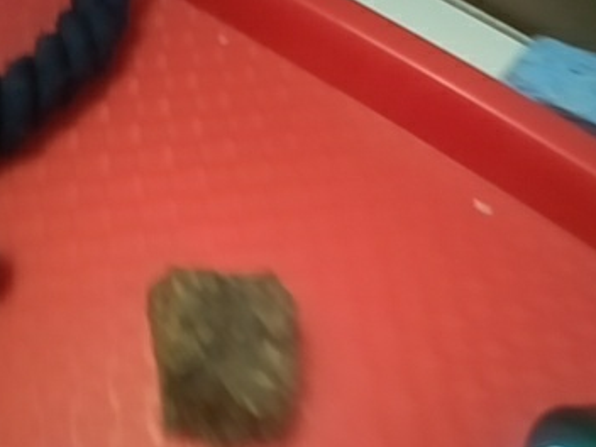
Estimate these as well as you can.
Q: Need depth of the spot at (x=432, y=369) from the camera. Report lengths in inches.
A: 5.0
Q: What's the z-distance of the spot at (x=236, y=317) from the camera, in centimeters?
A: 10.7
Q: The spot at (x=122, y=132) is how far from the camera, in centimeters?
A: 15.5
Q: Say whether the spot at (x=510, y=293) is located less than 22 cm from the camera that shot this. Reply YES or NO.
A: YES
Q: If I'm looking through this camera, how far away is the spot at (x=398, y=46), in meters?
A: 0.150
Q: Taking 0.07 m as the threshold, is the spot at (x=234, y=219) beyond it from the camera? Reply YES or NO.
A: YES
